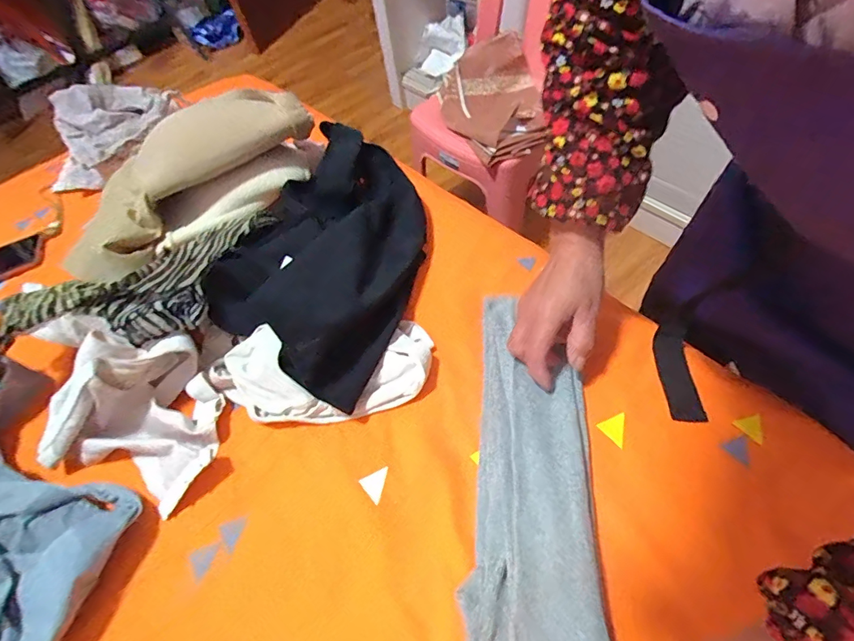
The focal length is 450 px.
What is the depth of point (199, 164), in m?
0.532
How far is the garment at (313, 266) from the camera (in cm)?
50.9
